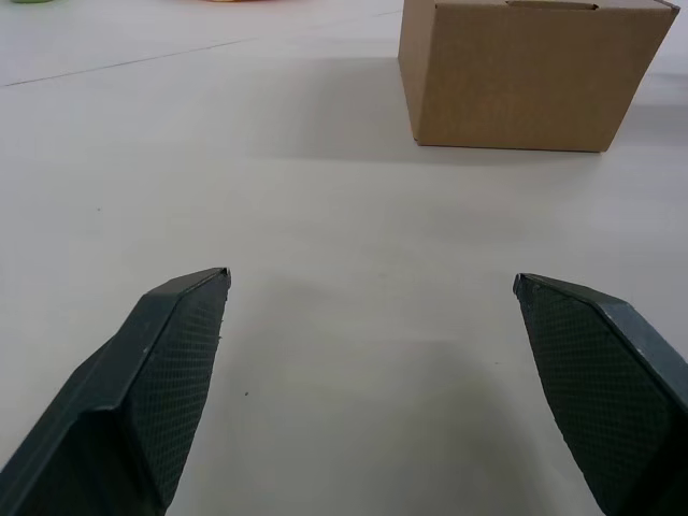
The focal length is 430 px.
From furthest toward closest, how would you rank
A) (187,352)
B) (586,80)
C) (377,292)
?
(586,80) → (377,292) → (187,352)

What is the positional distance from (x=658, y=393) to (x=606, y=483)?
0.02 metres

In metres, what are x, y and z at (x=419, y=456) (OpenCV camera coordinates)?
(0.017, 0.043, 0.092)

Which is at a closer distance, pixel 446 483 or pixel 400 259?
pixel 446 483

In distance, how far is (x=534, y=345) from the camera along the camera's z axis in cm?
9.1

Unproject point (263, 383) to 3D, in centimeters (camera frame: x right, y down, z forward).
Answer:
(-1.9, 3.0, 10.2)

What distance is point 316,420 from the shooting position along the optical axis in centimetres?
9.7

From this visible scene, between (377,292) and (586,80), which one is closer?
(377,292)

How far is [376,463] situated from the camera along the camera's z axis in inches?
3.58

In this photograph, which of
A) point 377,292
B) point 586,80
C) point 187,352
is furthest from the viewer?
point 586,80

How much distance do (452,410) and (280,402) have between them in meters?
0.04

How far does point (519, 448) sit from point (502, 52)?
5.82 inches

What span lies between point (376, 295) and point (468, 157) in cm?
9.9

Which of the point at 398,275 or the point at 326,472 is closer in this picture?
the point at 326,472

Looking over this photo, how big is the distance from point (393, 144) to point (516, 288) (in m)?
0.12

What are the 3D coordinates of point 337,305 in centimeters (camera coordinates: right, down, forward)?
(-0.2, 1.3, 12.1)

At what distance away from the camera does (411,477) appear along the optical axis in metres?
0.09

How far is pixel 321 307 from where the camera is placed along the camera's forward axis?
0.12 metres

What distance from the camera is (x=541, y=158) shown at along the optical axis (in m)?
0.19

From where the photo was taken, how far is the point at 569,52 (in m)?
0.17

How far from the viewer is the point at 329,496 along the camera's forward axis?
0.280 ft

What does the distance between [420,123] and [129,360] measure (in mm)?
163

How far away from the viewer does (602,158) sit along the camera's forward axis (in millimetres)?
194
